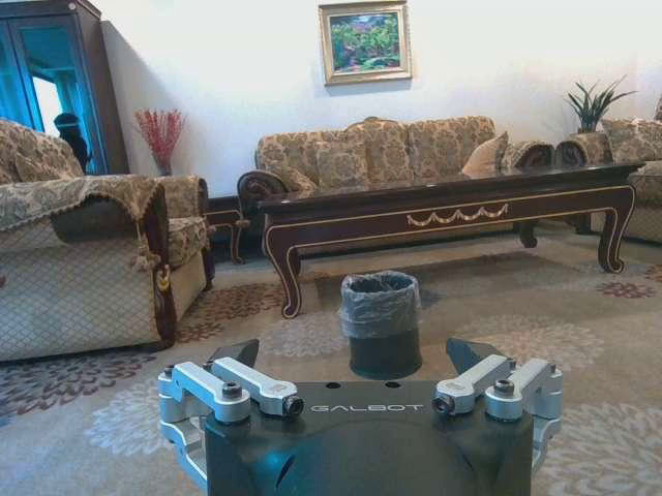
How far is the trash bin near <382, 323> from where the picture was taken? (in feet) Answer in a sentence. It's roughly 3.8 feet from the lens.
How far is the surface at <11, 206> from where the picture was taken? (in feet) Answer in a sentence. It's roughly 4.2 feet from the lens.
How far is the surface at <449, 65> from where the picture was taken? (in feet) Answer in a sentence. It's roughly 12.1 feet from the lens.
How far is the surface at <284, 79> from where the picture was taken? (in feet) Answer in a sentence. It's roughly 11.7 feet from the lens.
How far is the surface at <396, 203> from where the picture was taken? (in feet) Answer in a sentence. It's roughly 5.7 feet from the lens.
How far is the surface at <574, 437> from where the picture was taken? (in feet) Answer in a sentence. It's roughly 2.8 feet from the lens.
